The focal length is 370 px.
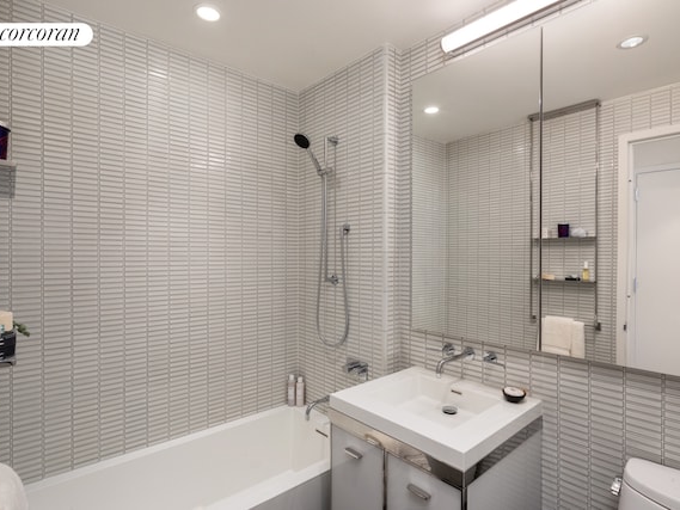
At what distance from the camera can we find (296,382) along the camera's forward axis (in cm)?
236

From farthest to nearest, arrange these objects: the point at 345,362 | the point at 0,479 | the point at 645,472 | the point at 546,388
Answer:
1. the point at 345,362
2. the point at 546,388
3. the point at 645,472
4. the point at 0,479

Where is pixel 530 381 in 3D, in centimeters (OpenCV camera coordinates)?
(78, 52, 150)

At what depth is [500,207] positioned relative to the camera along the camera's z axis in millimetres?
1611

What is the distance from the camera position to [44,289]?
1.61 m

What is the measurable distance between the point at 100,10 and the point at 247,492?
2138 mm

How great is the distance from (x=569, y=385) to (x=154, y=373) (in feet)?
6.18

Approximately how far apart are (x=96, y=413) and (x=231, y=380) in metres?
0.65

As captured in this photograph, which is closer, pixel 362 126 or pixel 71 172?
pixel 71 172

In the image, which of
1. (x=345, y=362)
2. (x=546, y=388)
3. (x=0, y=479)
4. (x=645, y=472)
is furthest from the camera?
(x=345, y=362)

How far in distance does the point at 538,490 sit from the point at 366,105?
191 centimetres

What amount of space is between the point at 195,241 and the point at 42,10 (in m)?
1.17

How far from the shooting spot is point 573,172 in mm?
1377

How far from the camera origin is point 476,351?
5.49 feet

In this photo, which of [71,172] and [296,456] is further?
[296,456]

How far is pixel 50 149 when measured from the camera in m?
1.62

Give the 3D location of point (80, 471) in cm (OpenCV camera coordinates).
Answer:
(-116, 97, 168)

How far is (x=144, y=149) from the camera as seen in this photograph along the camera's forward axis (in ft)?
6.06

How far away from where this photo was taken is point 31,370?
5.19 feet

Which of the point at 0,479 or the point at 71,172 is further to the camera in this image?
the point at 71,172

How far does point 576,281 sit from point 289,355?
1688mm

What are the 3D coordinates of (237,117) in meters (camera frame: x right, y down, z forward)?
(-0.60, -0.80, 2.16)

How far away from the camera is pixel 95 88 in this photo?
1716 mm
